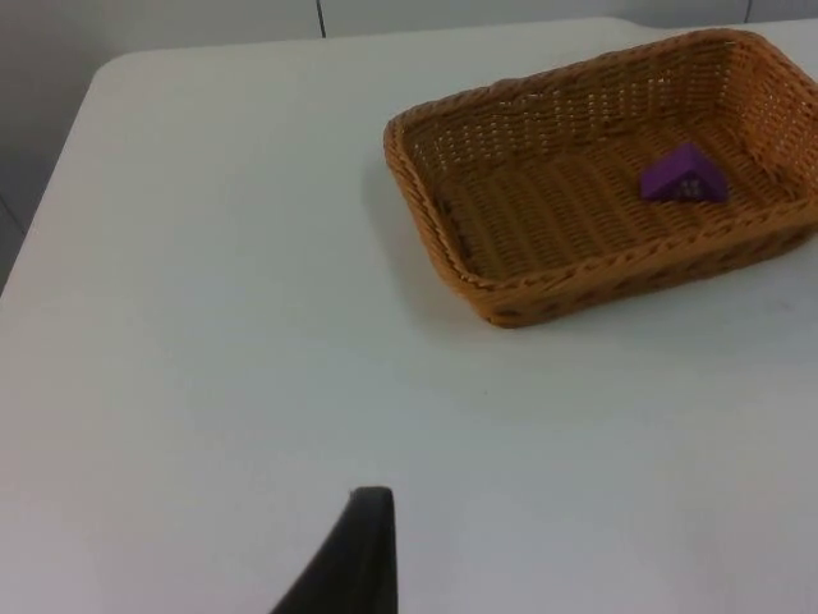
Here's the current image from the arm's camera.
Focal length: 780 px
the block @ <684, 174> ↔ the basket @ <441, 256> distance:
195 millimetres
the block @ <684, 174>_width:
54 millimetres
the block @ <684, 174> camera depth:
556 millimetres
